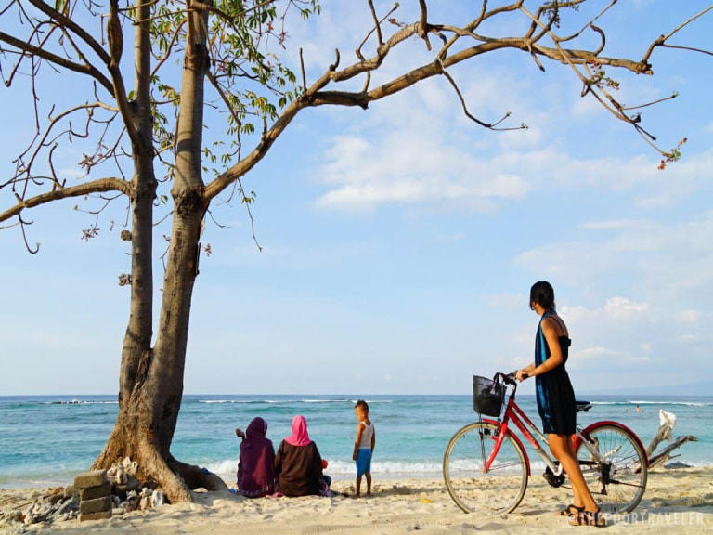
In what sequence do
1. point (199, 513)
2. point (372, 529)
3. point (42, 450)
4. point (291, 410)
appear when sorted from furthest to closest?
point (291, 410), point (42, 450), point (199, 513), point (372, 529)

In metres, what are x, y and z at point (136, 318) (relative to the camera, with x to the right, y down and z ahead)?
(-2.42, 0.56, 6.19)

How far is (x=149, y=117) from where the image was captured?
664cm

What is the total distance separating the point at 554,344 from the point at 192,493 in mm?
3660

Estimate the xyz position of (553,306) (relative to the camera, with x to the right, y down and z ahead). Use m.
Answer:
(1.53, 0.31, 4.37)

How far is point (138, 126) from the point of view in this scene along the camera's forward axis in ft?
21.3

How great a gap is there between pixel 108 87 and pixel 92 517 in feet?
13.8

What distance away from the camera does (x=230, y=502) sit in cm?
535

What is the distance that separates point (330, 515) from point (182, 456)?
11684 mm

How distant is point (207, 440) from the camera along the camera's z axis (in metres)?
18.8

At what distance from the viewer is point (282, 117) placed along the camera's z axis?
227 inches

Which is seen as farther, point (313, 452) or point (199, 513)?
point (313, 452)

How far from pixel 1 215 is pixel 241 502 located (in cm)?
410

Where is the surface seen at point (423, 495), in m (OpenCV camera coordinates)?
(0.83, 2.80, 6.91)

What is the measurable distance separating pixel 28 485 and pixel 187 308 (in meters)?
7.22

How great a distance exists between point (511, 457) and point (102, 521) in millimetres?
3364

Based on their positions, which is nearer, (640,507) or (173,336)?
(640,507)

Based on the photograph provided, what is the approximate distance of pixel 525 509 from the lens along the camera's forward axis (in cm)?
493

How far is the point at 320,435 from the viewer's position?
20.7m

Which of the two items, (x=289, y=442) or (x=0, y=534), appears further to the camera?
(x=289, y=442)

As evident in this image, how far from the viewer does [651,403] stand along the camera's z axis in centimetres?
5725

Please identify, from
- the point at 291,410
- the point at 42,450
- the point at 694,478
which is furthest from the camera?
the point at 291,410

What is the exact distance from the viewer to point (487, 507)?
491 cm
